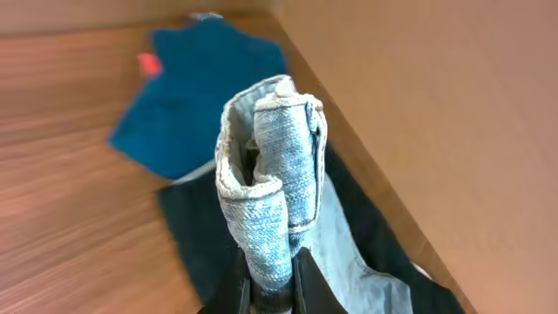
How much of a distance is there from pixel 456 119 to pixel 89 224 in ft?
1.444

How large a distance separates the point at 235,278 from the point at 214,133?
0.280 m

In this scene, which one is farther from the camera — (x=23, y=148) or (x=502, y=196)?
(x=502, y=196)

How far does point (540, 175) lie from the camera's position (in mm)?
323

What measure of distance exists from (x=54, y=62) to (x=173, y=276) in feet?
0.882

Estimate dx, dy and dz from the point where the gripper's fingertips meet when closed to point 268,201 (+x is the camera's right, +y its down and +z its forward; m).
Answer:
(-0.002, -0.023, -0.023)

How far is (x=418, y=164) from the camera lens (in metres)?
0.425

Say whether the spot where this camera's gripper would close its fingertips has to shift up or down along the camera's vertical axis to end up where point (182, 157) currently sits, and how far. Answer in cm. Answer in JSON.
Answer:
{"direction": "up", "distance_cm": 3.3}

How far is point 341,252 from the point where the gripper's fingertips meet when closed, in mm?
302

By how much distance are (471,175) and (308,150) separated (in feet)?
1.274

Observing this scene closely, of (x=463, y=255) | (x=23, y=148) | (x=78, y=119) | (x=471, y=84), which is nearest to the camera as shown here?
(x=23, y=148)

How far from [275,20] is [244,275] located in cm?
54.1

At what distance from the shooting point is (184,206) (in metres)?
0.308

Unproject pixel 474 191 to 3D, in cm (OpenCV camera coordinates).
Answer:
(26.8, 4.8, 38.0)

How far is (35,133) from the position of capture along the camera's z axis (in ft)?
0.904

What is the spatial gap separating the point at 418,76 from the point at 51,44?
1.491 feet

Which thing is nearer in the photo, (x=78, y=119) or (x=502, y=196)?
(x=78, y=119)

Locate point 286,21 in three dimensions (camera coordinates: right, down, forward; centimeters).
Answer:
(1.8, -24.7, 51.9)

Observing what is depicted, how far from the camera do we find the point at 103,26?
13.73 inches

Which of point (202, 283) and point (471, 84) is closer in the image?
point (202, 283)

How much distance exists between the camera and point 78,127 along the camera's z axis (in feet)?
0.974

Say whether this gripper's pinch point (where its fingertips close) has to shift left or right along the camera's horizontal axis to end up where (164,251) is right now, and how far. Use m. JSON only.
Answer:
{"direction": "left", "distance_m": 0.115}

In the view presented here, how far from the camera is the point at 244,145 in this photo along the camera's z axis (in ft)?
0.304

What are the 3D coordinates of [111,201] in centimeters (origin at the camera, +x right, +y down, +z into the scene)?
(-16.7, 4.7, 28.4)

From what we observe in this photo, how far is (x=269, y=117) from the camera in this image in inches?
3.12

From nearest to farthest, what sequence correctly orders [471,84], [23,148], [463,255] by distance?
[23,148]
[471,84]
[463,255]

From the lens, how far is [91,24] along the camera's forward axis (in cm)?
33.8
